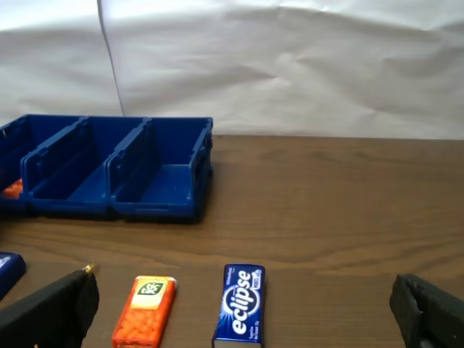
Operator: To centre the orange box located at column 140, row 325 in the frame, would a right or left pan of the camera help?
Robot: left
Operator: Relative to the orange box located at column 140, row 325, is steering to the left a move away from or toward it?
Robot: toward
